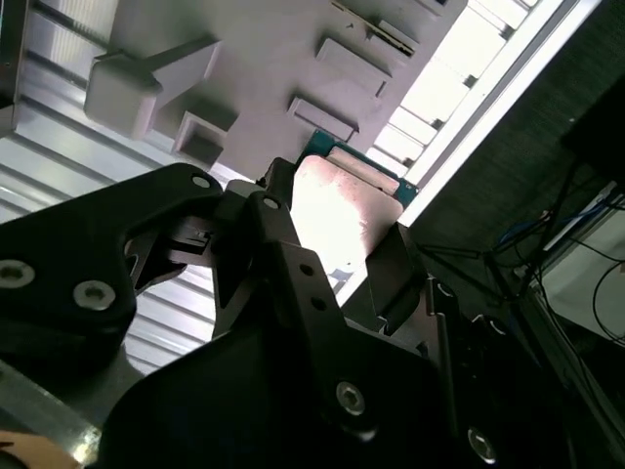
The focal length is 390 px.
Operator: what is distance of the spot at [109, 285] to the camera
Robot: 6.8 cm
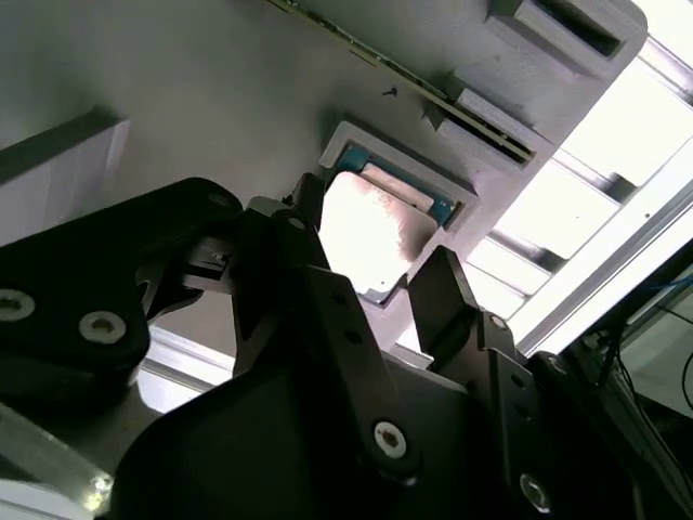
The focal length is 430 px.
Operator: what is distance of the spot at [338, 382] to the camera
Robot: 7.0 cm
